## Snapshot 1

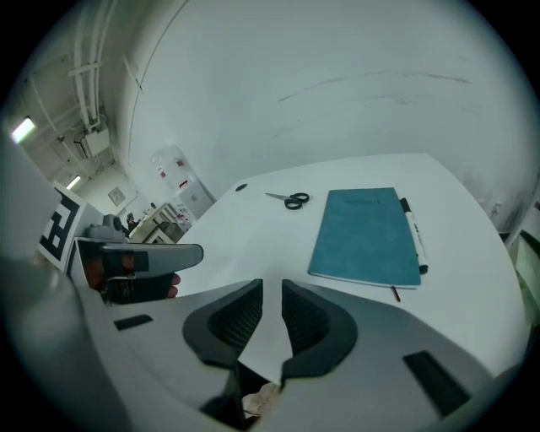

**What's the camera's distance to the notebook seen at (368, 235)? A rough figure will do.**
17 centimeters.

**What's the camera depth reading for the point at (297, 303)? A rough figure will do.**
9 centimeters.

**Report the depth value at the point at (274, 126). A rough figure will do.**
62 centimeters.

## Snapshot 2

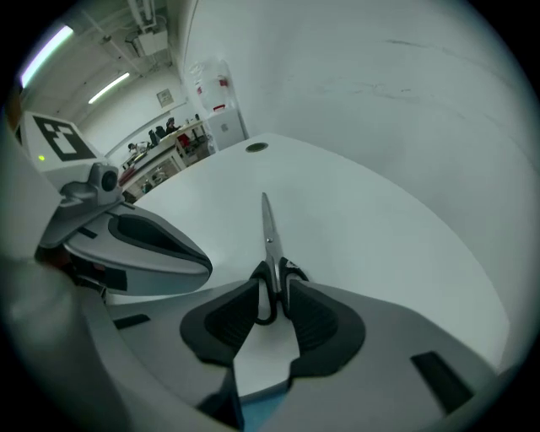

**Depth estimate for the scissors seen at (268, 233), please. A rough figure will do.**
16 centimeters.

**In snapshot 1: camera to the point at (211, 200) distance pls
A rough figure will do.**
139 centimeters.

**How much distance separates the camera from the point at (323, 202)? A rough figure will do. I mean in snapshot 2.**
18 centimeters.

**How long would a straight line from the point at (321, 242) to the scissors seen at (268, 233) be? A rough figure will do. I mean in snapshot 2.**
7 centimeters.

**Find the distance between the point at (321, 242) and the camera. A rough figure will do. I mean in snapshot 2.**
15 centimeters.

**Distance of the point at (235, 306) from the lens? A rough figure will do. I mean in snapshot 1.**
7 centimeters.

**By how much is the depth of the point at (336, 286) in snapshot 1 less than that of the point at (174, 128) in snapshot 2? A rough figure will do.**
261 centimeters.

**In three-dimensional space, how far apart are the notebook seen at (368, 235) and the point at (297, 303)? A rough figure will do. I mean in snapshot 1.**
16 centimeters.

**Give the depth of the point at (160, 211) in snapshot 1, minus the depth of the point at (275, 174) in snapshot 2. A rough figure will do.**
186 centimeters.

